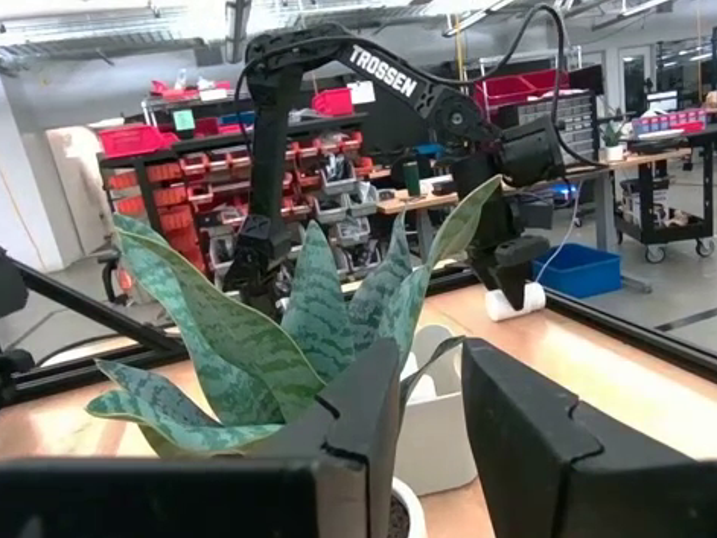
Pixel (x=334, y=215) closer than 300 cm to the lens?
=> Yes
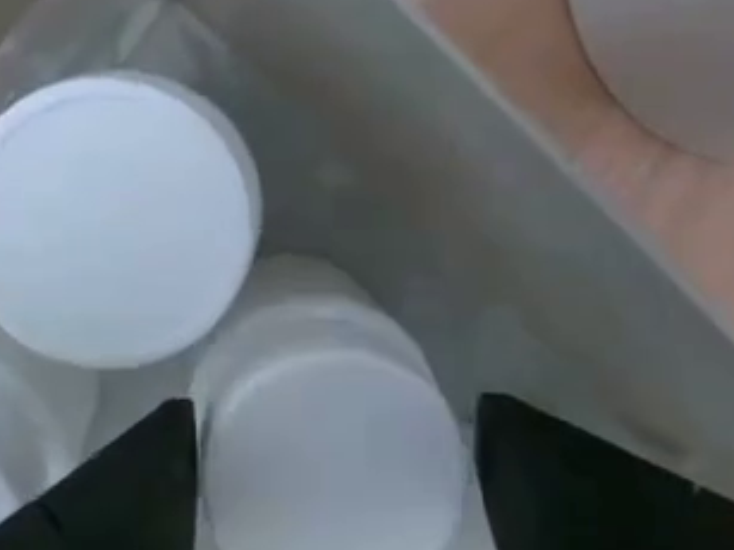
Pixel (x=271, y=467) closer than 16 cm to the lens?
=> Yes
